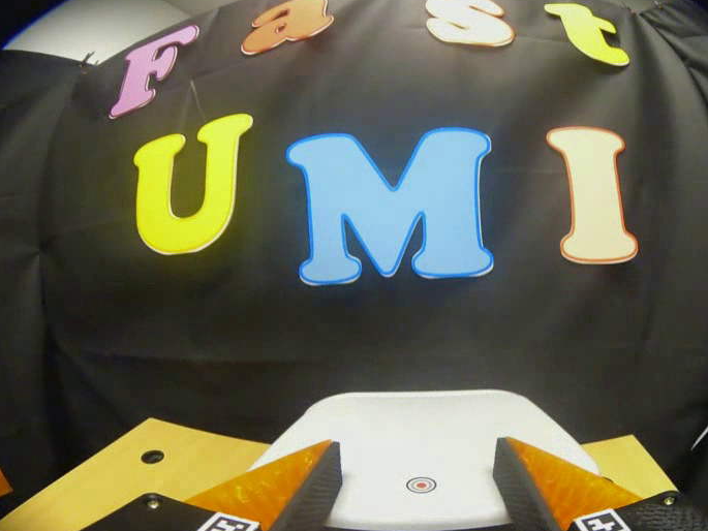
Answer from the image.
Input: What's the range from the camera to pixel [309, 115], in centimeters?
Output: About 57.8 cm
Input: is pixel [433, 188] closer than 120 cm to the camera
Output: Yes
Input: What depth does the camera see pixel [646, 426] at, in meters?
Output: About 0.425 m
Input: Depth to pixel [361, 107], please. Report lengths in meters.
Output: About 0.561 m
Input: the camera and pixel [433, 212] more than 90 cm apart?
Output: No
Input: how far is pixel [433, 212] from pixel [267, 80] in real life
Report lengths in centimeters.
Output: About 49.2 cm
